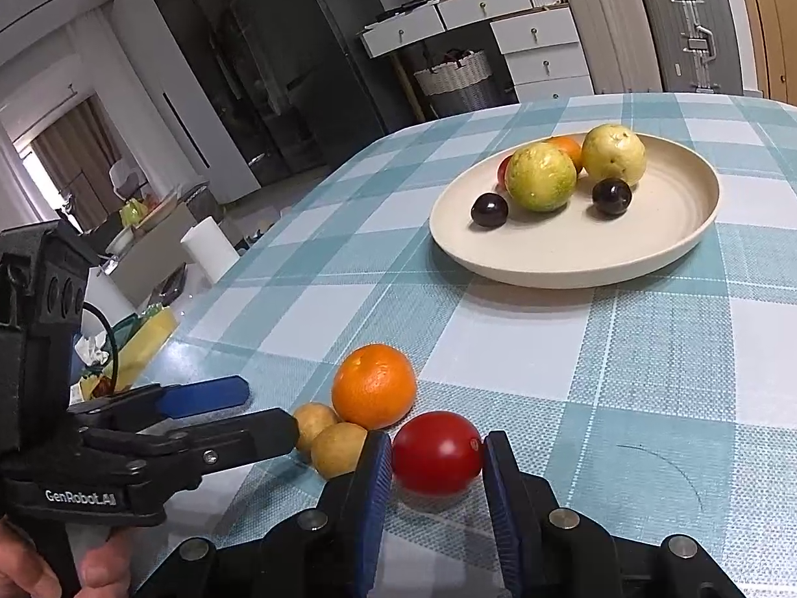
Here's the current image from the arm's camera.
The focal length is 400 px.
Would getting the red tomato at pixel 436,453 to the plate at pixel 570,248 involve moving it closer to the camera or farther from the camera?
Farther.
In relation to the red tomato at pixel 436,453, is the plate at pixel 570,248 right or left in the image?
Right.
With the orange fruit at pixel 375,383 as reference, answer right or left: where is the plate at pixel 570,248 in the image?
Right.
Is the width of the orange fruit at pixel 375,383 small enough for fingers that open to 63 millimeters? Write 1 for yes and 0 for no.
1
